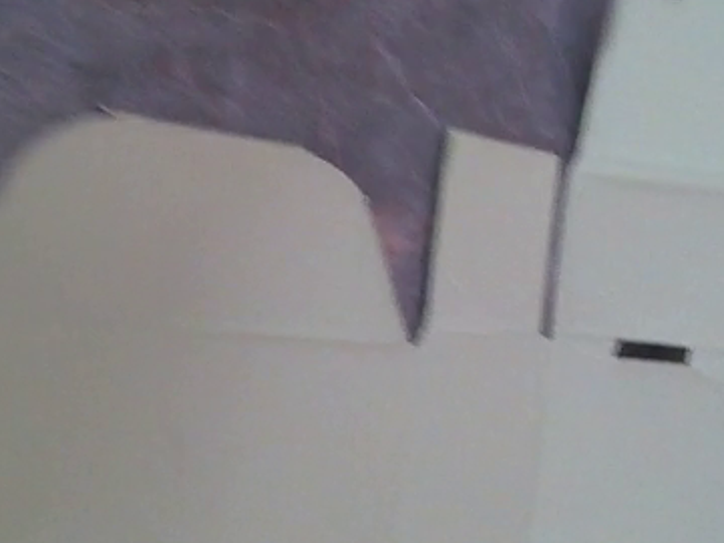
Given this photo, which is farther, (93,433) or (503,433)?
(503,433)

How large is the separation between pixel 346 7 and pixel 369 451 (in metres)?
0.09

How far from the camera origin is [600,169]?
0.680ft

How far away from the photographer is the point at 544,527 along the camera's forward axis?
0.661 ft

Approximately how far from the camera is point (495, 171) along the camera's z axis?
0.621 feet

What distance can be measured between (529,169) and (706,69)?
0.230 ft

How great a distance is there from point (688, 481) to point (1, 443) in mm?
189

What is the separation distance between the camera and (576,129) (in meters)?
0.20

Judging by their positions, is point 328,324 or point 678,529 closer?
point 328,324

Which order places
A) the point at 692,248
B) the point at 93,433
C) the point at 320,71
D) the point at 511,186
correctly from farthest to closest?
the point at 692,248 > the point at 511,186 > the point at 320,71 > the point at 93,433

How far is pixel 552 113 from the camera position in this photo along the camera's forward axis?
19.8 centimetres

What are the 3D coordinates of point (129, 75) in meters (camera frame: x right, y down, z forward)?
(-0.042, -0.035, 0.144)

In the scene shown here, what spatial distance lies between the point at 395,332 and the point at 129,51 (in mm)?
79

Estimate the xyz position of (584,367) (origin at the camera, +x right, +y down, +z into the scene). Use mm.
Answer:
(57, 25, 207)

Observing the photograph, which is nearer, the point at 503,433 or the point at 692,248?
the point at 503,433

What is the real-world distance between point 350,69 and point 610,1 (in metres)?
0.08

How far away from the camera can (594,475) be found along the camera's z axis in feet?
0.69

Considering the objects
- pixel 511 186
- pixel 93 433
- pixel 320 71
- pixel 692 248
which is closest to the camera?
pixel 93 433

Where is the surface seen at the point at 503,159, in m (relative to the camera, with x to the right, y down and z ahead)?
(0.033, -0.026, 0.191)

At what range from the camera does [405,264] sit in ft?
0.58

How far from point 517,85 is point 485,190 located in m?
0.03

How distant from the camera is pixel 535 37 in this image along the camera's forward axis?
0.20 metres

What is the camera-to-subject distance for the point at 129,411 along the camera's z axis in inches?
5.70
